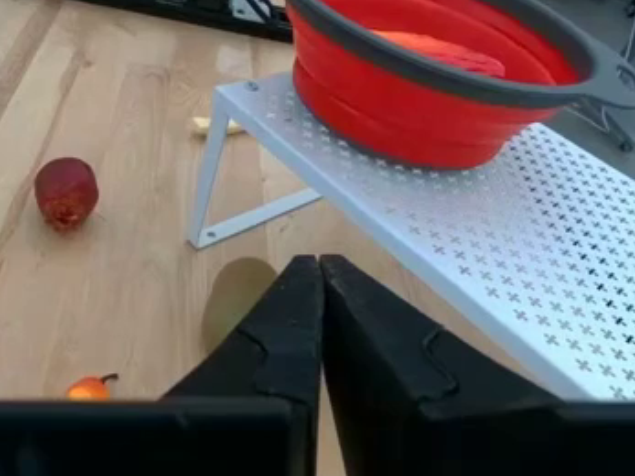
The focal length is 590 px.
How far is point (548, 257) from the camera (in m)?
0.314
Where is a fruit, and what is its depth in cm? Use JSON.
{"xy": [66, 183], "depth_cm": 41.5}
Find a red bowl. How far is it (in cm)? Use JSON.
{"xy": [421, 110], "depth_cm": 29.9}
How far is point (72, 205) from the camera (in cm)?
41.5
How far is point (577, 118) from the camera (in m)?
2.937
